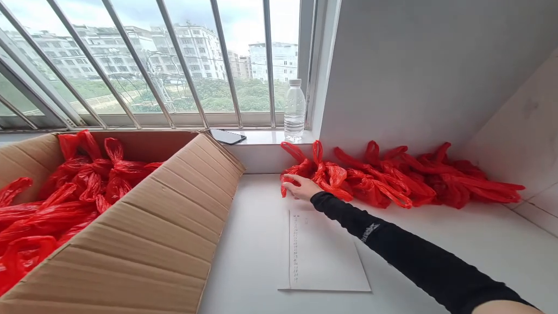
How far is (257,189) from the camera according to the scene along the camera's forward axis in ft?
1.81

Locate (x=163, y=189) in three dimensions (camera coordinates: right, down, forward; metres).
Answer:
(-0.187, 0.071, 0.282)

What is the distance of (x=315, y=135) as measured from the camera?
2.051 ft

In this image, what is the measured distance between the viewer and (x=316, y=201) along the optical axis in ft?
1.15

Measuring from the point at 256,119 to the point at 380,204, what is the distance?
0.63 m

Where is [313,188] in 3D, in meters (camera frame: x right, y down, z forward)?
(0.079, 0.096, 0.386)

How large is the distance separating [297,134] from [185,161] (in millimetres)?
348

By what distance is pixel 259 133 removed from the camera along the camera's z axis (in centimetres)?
70.3

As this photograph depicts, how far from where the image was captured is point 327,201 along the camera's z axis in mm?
332

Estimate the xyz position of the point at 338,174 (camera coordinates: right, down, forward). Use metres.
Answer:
(0.169, 0.063, 0.471)

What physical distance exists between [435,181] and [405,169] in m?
0.09

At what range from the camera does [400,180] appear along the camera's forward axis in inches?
17.66

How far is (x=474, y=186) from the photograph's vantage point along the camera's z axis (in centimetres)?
41.9

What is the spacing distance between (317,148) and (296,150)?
0.07 m

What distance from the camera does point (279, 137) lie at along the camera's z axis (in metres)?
0.73

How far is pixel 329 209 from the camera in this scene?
0.33 m
